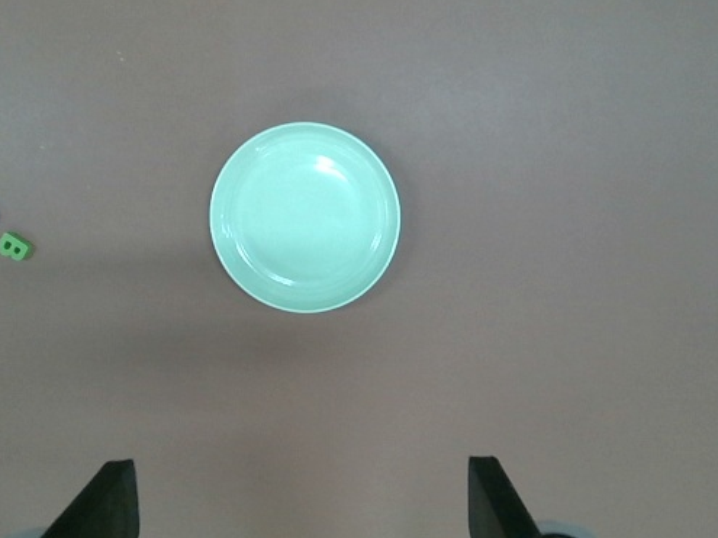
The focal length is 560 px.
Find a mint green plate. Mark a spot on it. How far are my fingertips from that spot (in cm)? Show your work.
Where the fingertips would meet: pixel (302, 467), depth ≈ 16.4 cm
Mint green plate: pixel (305, 209), depth ≈ 60.3 cm
Forward = object depth − fingertip depth = 60.3 − 16.4 = 43.9 cm
Right of the fingertips ≈ -2.6 cm
Down from the fingertips ≈ -11.7 cm
Distance = √(forward² + right² + down²) = √(43.9² + (-2.6)² + (-11.7)²) = 45.5 cm
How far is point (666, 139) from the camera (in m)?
0.581
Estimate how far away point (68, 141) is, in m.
0.600
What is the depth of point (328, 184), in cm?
59.8
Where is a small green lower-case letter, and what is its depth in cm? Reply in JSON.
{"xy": [12, 245], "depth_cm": 61.5}
